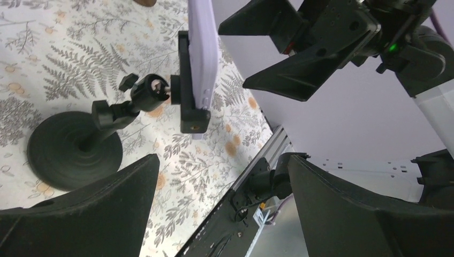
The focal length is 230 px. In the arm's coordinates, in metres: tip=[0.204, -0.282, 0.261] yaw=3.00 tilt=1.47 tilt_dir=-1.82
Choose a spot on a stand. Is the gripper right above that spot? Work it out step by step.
Stand: at (75, 150)
Spot straight below the gripper: (85, 214)
Gap right in the image ≈ -0.040 m
Gap up in the image ≈ 0.073 m
Image right, in the arm's axes = (cos(yaw), sin(yaw)) = (cos(3.00), sin(3.00)) = (-0.990, 0.141)
Image up, in the arm's axes = (-sin(yaw), cos(yaw)) = (-0.141, -0.990)
Move = gap right · image right + gap up · image up = -0.040 · (-0.990, 0.141) + 0.073 · (-0.141, -0.990) = (0.029, -0.078) m
New position = tip + move = (0.204, -0.282) + (0.029, -0.078) = (0.233, -0.360) m
Length of the move = √(0.029² + (-0.078)²) = 0.083 m
Lined up (within 0.02 m)? 0.083 ≥ 0.02, so no
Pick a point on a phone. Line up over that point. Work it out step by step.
Phone: at (202, 53)
Spot straight below the gripper: (85, 214)
Gap right in the image ≈ -0.035 m, ignoring height (the point only appears right of the landing spot because of the viewpoint)
Gap up in the image ≈ 0.061 m
Image right, in the arm's axes = (cos(yaw), sin(yaw)) = (cos(3.00), sin(3.00)) = (-0.990, 0.141)
Image up, in the arm's axes = (-sin(yaw), cos(yaw)) = (-0.141, -0.990)
Move = gap right · image right + gap up · image up = -0.035 · (-0.990, 0.141) + 0.061 · (-0.141, -0.990) = (0.026, -0.065) m
New position = tip + move = (0.204, -0.282) + (0.026, -0.065) = (0.230, -0.347) m
Length of the move = √(0.026² + (-0.065)²) = 0.070 m
Lined up before the move (within 0.02 m)? 0.070 ≥ 0.02, so no
